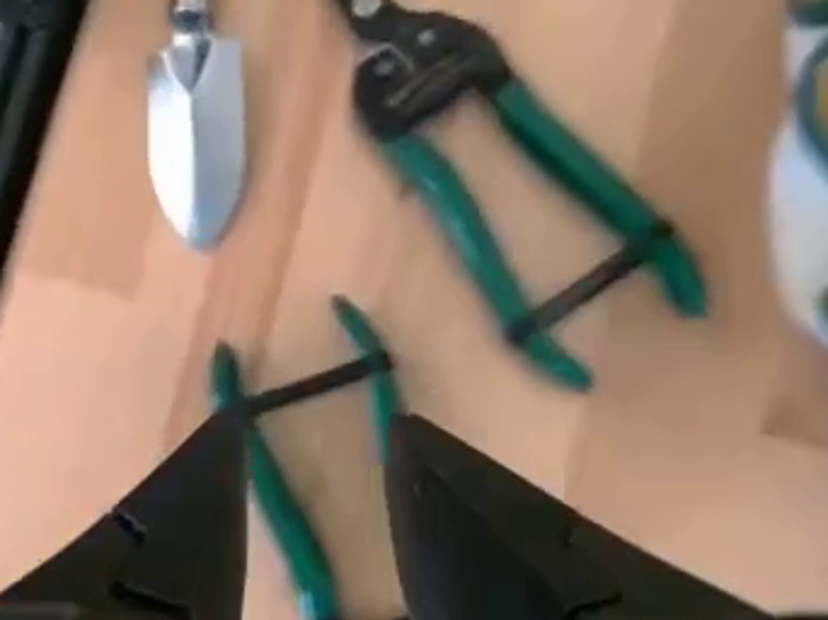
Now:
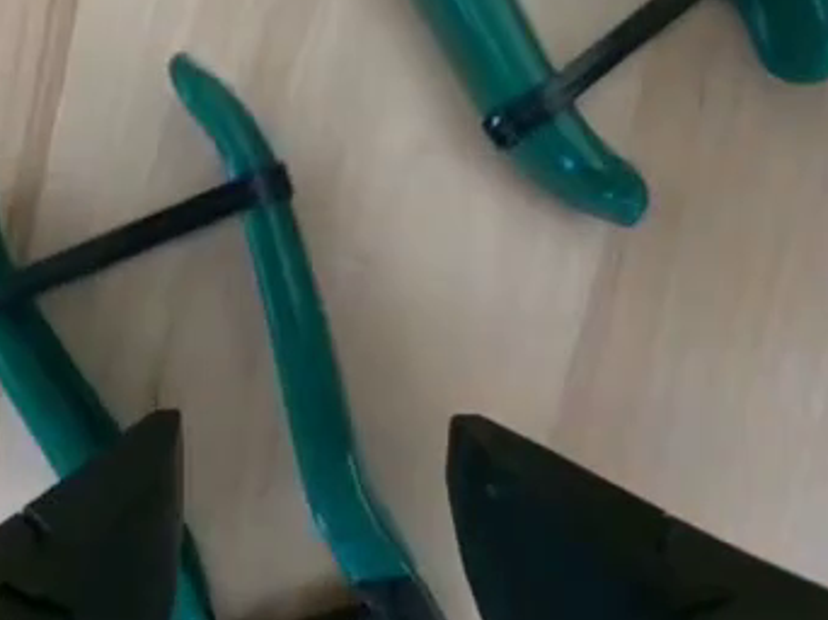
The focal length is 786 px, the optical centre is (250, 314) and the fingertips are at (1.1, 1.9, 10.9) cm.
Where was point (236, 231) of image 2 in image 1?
[366, 390]
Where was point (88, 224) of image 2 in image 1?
[286, 378]
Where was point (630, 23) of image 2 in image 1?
[585, 282]
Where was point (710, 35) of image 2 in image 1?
[644, 290]
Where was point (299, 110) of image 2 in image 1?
[404, 325]
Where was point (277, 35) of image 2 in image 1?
[393, 284]
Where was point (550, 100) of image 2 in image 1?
[538, 323]
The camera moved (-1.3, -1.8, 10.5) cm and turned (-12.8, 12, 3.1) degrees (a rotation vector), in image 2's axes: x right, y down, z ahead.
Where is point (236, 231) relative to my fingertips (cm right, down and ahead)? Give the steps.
In image 1: (366, 390)
Lens distortion: small
Without the rotation = (366, 390) rotated by (12.8, -12, -3.1) degrees = (199, 211)
Parallax in x = 199 - 236 = -37 px
Pixels from centre = 199 - 250 = -51 px
Depth = (focal length × move right - pixels from centre × move ahead) / parallax = (786 × (-1.3) - (-51) × 10.5) / (-37) = (-1021.8 - (-535.5)) / (-37) = -486.3 / (-37) = 13.1 cm
Right of the camera = (x - centre x) × depth / focal length = (236 - 250) × 13.1 / 786 = -0.2 cm
Down from the camera = (y - centre y) × depth / focal length = (231 - 314) × 13.1 / 786 = -1.4 cm
Offset = (right, down, depth) - fingertips = (-0.2, -1.4, 13.1) - (1.1, 1.9, 10.9) = (-1.3, -3.3, 2.2) cm
Between the fingers? no
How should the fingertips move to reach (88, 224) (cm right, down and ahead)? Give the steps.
In image 1: (286, 378)
Lens distortion: small
Without the rotation = (286, 378) rotated by (12.8, -12, -3.1) degrees = (118, 203)
Parallax in x = 118 - 88 = 30 px
Pixels from centre = 118 - 250 = -132 px
Depth = (focal length × move right - pixels from centre × move ahead) / parallax = (786 × (-1.3) - (-132) × 10.5) / 30 = (-1021.8 - (-1386)) / 30 = 364.2 / 30 = 12.1 cm
Right of the camera = (x - centre x) × depth / focal length = (88 - 250) × 12.1 / 786 = -2.5 cm
Down from the camera = (y - centre y) × depth / focal length = (224 - 314) × 12.1 / 786 = -1.4 cm
Offset = (right, down, depth) - fingertips = (-2.5, -1.4, 12.1) - (1.1, 1.9, 10.9) = (-3.6, -3.3, 1.2) cm
Between the fingers? no
